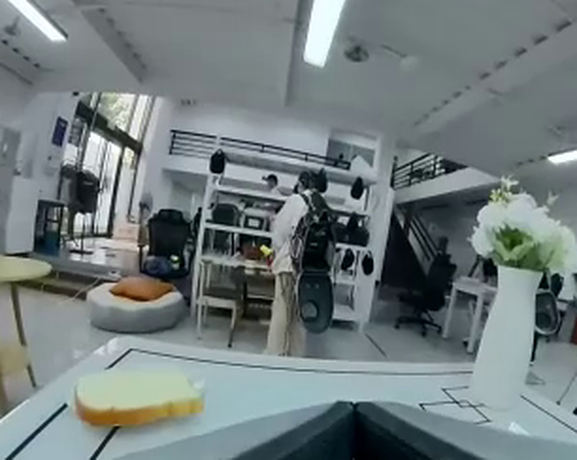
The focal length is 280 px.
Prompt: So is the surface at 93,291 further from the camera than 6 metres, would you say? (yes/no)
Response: no

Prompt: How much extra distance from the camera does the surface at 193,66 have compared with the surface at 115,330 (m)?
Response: approx. 1.04 metres

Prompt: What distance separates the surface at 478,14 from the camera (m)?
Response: approx. 1.60 metres

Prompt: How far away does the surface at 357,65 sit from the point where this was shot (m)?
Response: approx. 2.79 metres

